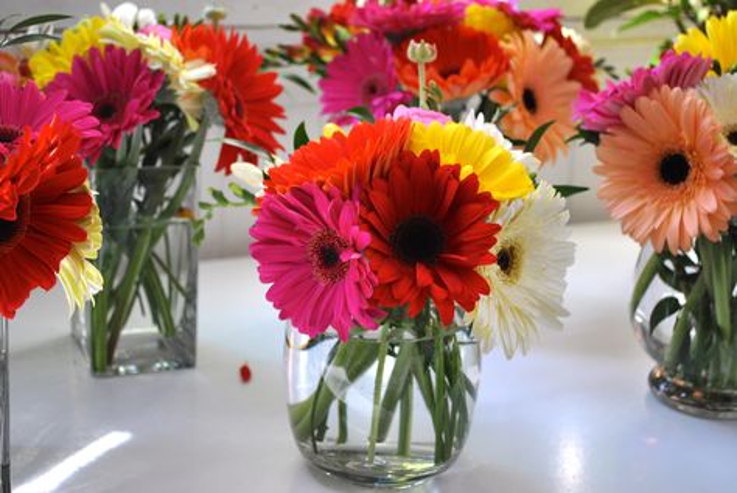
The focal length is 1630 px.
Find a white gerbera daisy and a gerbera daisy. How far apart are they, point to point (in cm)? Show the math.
White gerbera daisy: at (526, 271), depth ≈ 97.3 cm
Gerbera daisy: at (428, 235), depth ≈ 91.3 cm
Gap in the image plane ≈ 6.4 cm
Depth gap = 97.3 - 91.3 = 6.0 cm
Total distance = √(gap in the image plane² + depth gap²) = √(6.4² + 6.0²) = 8.8 cm
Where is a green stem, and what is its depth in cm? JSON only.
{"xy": [378, 394], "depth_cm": 100.4}
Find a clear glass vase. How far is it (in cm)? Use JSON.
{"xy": [143, 272], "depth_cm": 123.6}
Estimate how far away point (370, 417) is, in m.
1.011
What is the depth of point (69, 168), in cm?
87.7
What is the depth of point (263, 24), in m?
1.660
